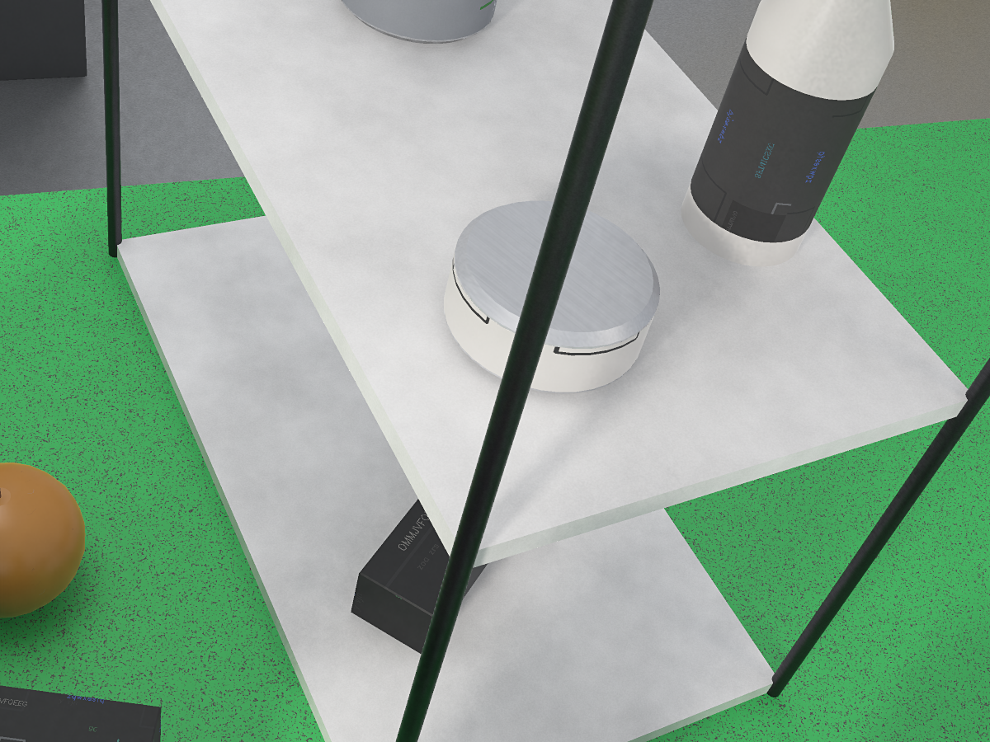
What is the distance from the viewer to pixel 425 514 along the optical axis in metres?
0.727

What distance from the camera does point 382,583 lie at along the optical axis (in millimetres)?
690

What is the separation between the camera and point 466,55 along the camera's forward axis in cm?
67.4

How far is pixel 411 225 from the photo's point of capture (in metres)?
0.574

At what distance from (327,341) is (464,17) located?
0.877ft

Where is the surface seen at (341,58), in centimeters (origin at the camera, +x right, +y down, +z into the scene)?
(-7.7, -15.6, 65.0)

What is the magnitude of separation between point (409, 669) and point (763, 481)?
289 mm

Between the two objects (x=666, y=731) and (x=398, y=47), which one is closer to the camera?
(x=398, y=47)

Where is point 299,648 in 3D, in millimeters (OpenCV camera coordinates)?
(-105, 149, 699)

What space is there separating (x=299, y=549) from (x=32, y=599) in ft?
0.488

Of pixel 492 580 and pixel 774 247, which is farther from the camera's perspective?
pixel 492 580

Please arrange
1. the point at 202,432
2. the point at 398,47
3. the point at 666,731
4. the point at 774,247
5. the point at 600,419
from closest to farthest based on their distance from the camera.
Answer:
the point at 600,419 → the point at 774,247 → the point at 398,47 → the point at 666,731 → the point at 202,432

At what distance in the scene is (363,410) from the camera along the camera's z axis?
82.2cm

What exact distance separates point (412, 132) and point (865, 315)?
22.8cm

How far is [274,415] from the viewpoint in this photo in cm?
80.6

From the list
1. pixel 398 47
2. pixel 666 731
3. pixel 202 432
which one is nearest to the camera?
pixel 398 47

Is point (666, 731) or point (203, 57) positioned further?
point (666, 731)

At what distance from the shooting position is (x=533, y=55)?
2.250 ft

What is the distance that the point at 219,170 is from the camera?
2204 mm

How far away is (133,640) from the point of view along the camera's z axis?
69.6cm

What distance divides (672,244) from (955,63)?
8.581ft

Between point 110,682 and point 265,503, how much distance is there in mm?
135

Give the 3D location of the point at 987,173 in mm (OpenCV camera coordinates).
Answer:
(444, -178, 1171)
